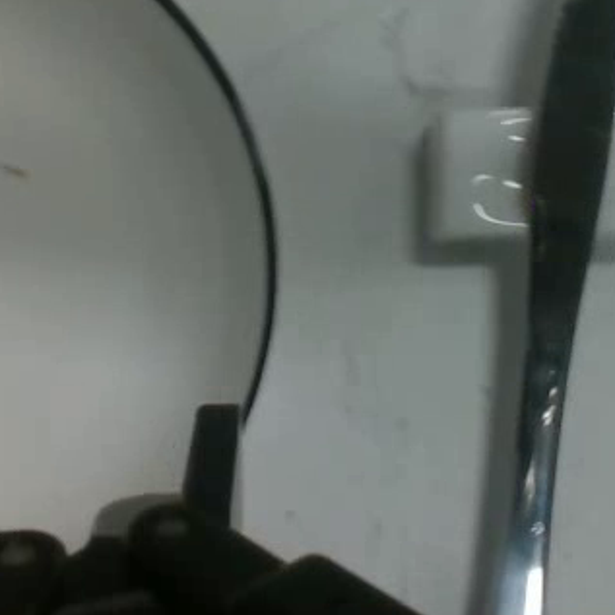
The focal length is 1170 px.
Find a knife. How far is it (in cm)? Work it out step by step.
Pixel: (581, 86)
Edge pixels: (529, 223), (595, 232)
Size in pixels = sqrt((595 - 529)^2 + (232 - 223)^2) = 67 px
Physical size: about 1.5 cm
Depth = focal length * physical size / size in pixels = 1170 * 1.5 / 67 = 26.2 cm
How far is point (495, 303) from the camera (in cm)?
28.2
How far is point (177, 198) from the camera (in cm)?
28.4
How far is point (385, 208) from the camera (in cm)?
28.5
